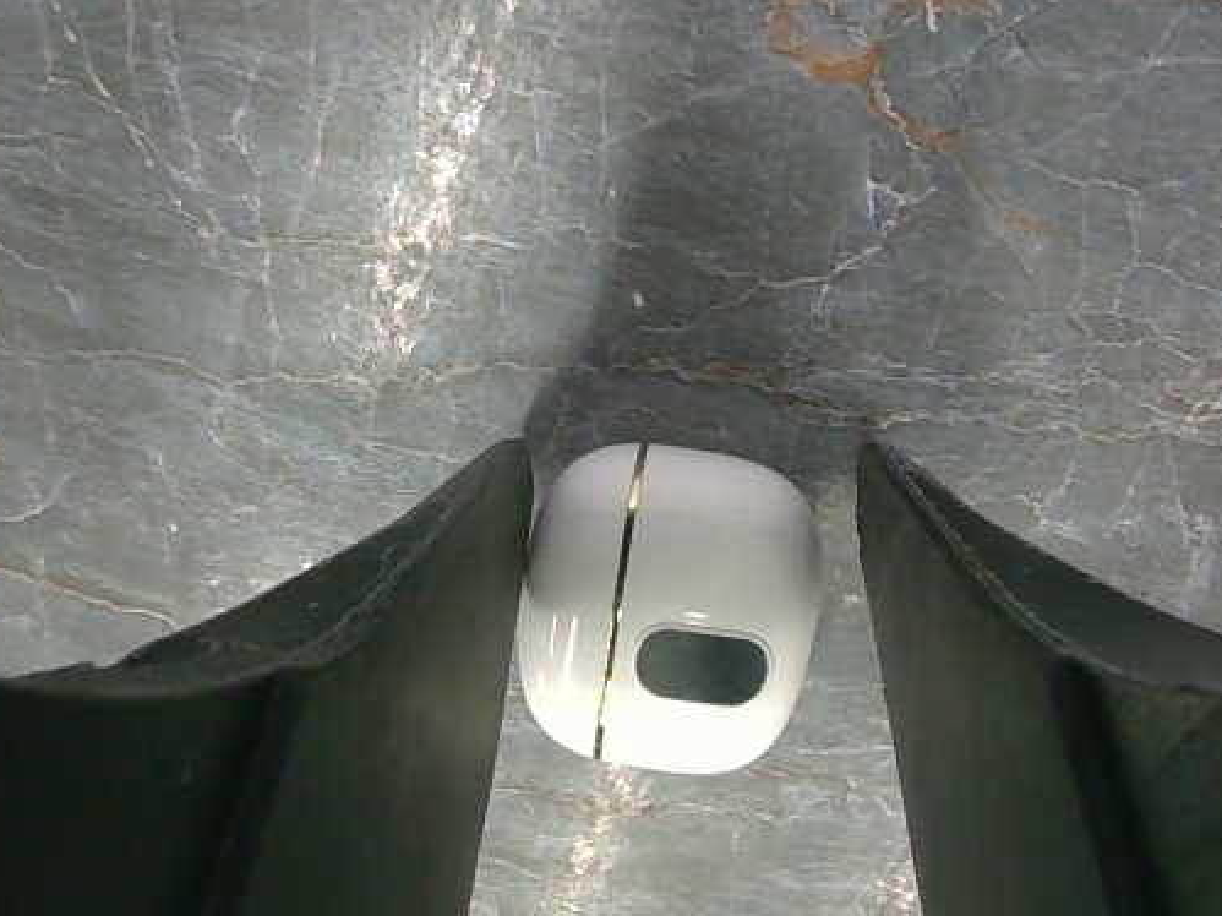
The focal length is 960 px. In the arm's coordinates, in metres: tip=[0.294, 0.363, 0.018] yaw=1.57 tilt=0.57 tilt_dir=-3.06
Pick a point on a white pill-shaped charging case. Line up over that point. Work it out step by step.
White pill-shaped charging case: at (669, 611)
Spot straight below the gripper: (693, 463)
Gap right in the picture ~ -0.002 m
Gap up in the picture ~ -0.015 m
Picture right, in the arm's axes = (cos(yaw), sin(yaw)) = (cos(1.57), sin(1.57)) = (0.001, 1.000)
Picture up, in the arm's axes = (-sin(yaw), cos(yaw)) = (-1.000, 0.001)
Move = gap right * picture right + gap up * picture up = -0.002 * (0.001, 1.000) + (-0.015) * (-1.000, 0.001) = (0.015, -0.002) m
Goal = tip + move = (0.294, 0.363) + (0.015, -0.002) = (0.309, 0.361) m
Distance to move = sqrt(0.015**2 + (-0.002)**2) = 0.015 m
Already lined up (within 0.02 m)? 0.015 < 0.02, so yes
